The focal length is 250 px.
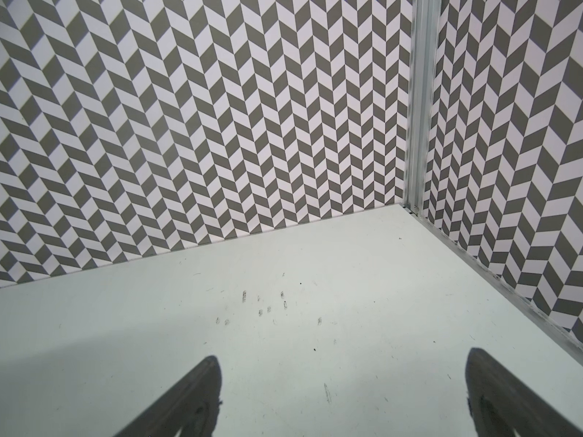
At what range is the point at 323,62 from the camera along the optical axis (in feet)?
1.324

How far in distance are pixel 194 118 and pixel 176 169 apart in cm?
8.8

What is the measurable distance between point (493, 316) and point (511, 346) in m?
0.035

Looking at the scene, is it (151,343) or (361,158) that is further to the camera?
(361,158)

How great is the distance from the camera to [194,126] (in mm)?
429

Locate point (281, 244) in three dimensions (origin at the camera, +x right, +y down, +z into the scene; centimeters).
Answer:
(-1.3, 4.5, 42.9)

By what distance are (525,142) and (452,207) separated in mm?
159

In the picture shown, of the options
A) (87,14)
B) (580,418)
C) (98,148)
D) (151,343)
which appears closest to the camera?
(580,418)

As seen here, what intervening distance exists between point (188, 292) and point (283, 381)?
0.200 metres

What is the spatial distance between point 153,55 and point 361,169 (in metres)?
0.367

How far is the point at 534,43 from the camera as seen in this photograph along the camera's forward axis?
227 millimetres

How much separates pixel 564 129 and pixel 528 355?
0.217m

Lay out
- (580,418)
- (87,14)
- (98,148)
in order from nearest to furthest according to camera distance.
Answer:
(580,418) < (87,14) < (98,148)

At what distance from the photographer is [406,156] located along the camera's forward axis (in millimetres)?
467

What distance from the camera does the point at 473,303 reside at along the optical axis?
250 mm

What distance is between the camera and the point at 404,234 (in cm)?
38.8

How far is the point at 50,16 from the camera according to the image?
1.207 feet

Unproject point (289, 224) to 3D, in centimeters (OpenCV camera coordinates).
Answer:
(0.2, 1.3, 51.2)

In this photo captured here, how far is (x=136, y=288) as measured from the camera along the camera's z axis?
39.9cm

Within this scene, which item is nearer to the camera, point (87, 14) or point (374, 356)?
point (374, 356)

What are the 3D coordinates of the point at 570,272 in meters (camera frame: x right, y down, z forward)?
(0.311, 0.055, 0.221)

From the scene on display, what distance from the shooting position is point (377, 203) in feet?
1.683

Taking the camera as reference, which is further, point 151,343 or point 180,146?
point 180,146
